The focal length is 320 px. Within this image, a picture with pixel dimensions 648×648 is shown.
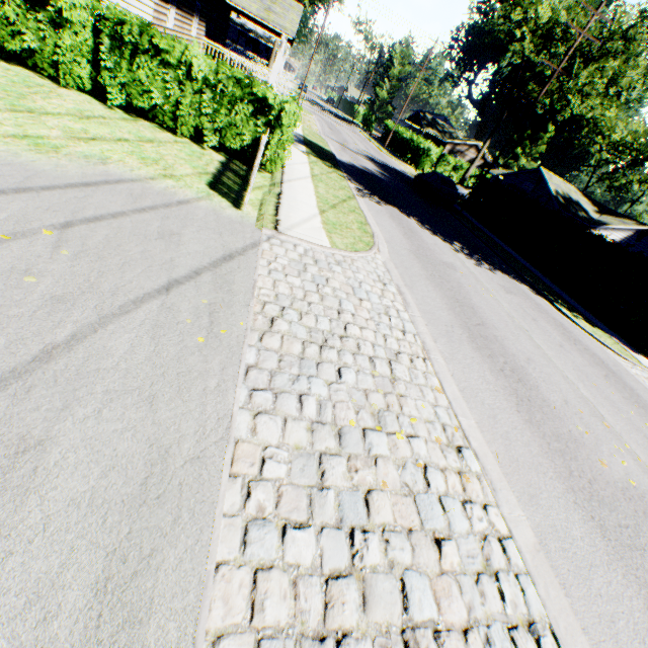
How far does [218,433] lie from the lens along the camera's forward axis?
3.14 meters

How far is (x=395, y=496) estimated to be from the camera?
3348 mm

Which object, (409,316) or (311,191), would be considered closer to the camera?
(409,316)

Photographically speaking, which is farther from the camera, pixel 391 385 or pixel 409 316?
pixel 409 316

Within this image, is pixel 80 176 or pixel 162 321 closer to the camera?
pixel 162 321

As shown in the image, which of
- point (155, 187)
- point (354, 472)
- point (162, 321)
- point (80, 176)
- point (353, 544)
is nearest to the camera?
point (353, 544)

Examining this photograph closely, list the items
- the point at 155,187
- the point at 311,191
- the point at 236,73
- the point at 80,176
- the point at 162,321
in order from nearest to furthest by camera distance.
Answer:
1. the point at 162,321
2. the point at 80,176
3. the point at 155,187
4. the point at 236,73
5. the point at 311,191

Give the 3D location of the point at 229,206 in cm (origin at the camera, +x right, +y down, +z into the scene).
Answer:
(-218, -271, 745)

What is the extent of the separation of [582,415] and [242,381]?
282 inches

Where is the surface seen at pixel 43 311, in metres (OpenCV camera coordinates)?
(-2.92, -0.13, 3.36)

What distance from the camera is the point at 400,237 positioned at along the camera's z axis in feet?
38.6

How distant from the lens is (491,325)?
8625 mm

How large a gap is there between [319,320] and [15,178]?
506 centimetres

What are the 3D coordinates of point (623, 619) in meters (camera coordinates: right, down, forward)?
(3.16, 3.12, 3.43)

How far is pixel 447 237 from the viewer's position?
15328mm

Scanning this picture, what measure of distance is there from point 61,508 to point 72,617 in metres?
0.66

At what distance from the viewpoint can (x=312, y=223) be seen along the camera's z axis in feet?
28.2

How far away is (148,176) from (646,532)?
419 inches

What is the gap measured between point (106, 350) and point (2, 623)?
211 cm

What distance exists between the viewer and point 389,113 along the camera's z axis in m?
76.8

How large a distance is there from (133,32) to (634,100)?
84514mm

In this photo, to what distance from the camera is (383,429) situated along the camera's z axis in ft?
13.1

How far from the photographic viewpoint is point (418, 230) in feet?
45.6
